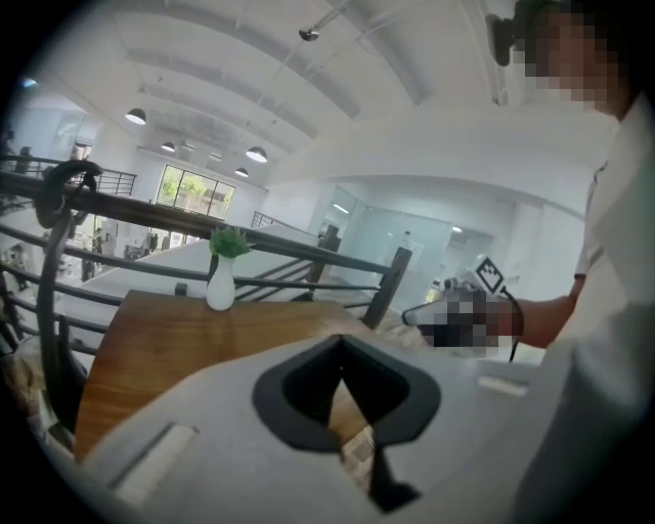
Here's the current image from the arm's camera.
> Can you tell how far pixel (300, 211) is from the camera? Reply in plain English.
In this image, the depth of pixel (300, 211) is roughly 4.10m.
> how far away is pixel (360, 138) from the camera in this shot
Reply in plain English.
Pixel (360, 138) sits 2.56m from the camera.
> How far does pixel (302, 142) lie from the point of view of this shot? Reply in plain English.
Relative to the camera, pixel (302, 142) sits at a depth of 4.14m.
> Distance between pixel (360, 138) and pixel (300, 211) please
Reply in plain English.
The segment joining pixel (360, 138) and pixel (300, 211) has a length of 2.37m.
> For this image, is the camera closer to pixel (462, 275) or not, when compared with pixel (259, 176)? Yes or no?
yes
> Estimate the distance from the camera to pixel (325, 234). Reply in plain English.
Pixel (325, 234) is at a depth of 2.86m.
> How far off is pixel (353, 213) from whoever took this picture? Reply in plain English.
As far as I can tell, pixel (353, 213) is 4.68m from the camera.
